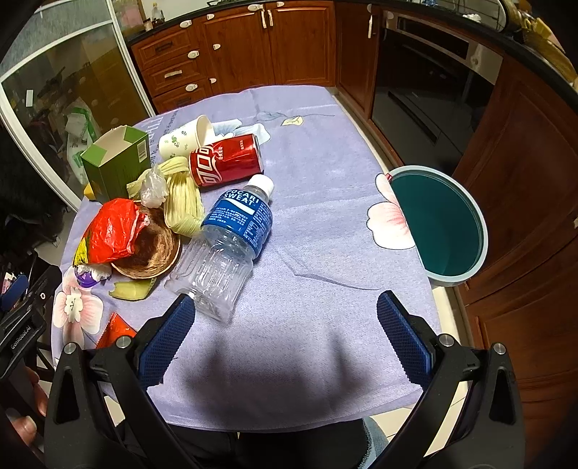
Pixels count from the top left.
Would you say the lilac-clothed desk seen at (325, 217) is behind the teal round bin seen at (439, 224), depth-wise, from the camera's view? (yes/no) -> no
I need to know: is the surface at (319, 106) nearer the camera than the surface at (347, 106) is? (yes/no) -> yes
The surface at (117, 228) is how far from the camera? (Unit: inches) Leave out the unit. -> 8
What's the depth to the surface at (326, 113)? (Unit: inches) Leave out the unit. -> 15
